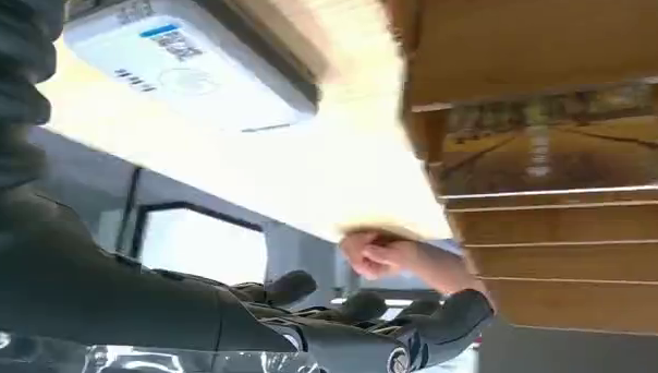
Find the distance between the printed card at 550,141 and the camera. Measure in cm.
Roughly 11.3 cm.
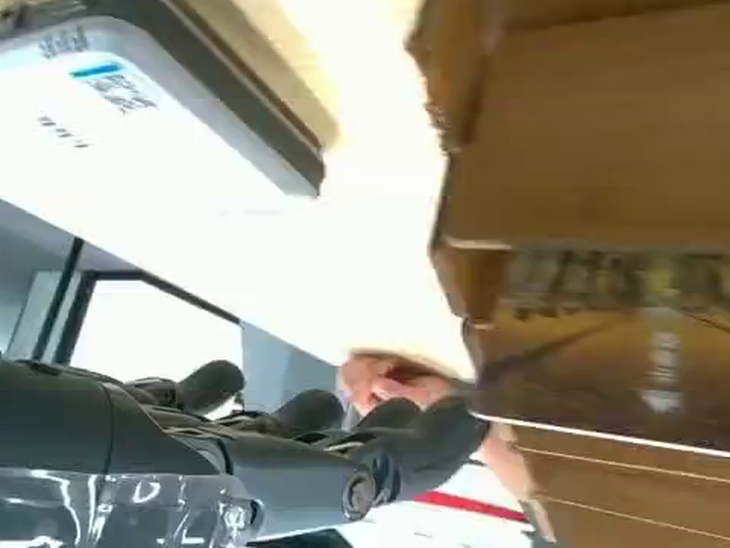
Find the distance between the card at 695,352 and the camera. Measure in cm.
Roughly 9.4 cm.
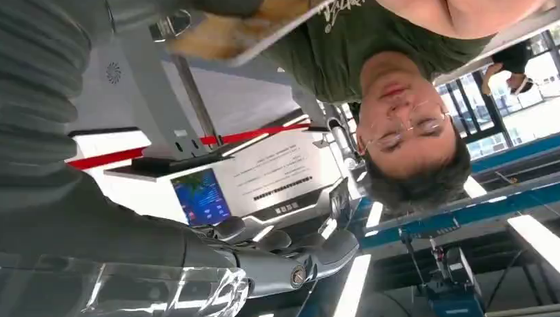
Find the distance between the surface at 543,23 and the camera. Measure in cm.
Roughly 239.0 cm.
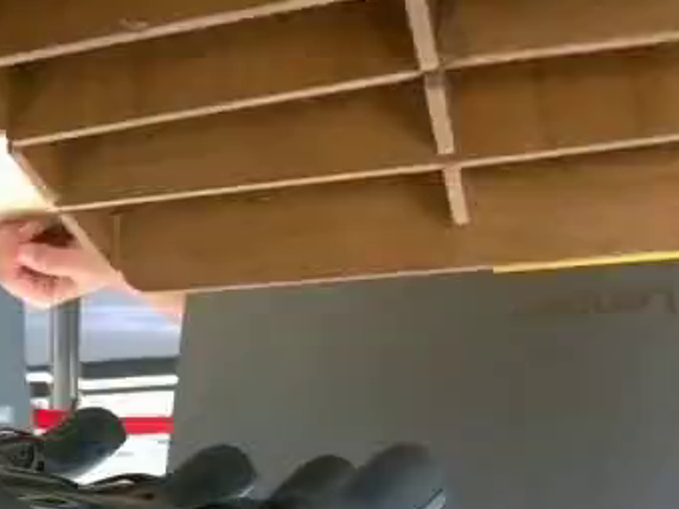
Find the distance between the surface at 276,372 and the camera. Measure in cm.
Roughly 36.0 cm.
